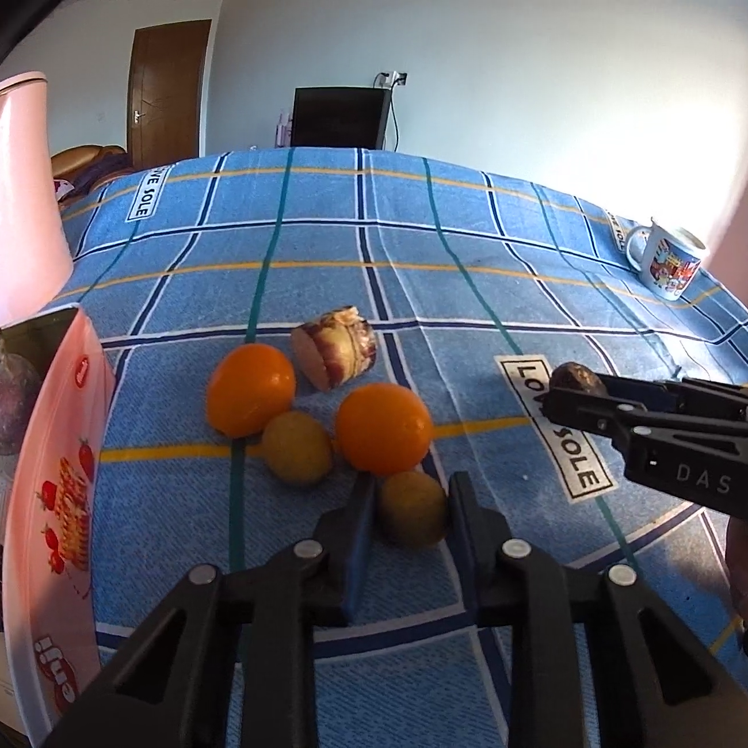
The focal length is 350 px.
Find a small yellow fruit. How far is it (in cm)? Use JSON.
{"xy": [412, 508], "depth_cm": 10.7}
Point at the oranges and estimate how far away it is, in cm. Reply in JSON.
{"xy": [382, 429], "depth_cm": 11.6}
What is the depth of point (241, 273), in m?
0.22
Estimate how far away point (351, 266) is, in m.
0.25
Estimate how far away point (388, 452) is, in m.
0.12
